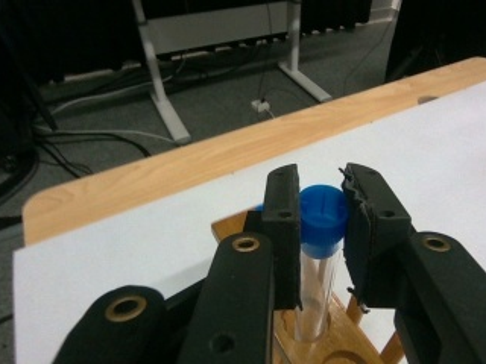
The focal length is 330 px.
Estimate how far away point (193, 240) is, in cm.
28.6
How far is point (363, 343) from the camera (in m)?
0.146
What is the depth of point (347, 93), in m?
1.767
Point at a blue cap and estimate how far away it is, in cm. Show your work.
Location: (324, 210)
Endpoints: (324, 185), (324, 257)
Apparent size = 257 - 185 = 72 px
Physical size ≈ 2.2 cm
Depth = focal length × physical size / apparent size = 330 × 2.2 / 72 = 10.1 cm
